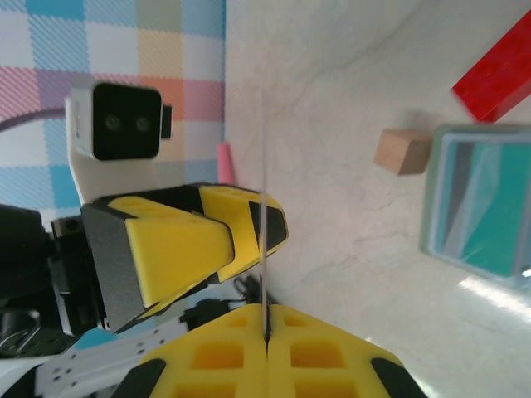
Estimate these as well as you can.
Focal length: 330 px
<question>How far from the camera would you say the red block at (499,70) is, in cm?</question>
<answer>19.4</answer>
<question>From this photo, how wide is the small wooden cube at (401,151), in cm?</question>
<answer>4.0</answer>
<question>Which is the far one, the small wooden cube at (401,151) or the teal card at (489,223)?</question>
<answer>small wooden cube</answer>
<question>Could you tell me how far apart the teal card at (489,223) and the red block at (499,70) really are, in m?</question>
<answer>0.097</answer>
